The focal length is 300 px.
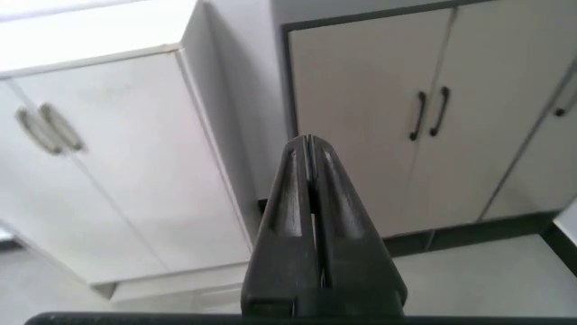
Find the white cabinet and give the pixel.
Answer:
(117, 134)

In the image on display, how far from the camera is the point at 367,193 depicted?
763 mm
